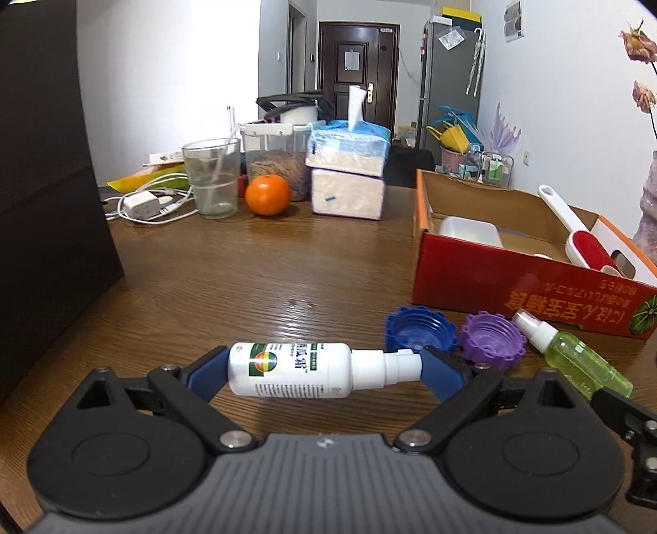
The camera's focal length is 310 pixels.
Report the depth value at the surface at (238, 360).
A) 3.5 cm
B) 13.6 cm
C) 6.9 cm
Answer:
B
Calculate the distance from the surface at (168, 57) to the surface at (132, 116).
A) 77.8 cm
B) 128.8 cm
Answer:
A
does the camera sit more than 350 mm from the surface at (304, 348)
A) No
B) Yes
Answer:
A
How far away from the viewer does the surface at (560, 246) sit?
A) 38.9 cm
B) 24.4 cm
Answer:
A
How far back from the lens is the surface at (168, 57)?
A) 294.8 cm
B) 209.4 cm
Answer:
B
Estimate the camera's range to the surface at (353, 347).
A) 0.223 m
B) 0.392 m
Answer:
A
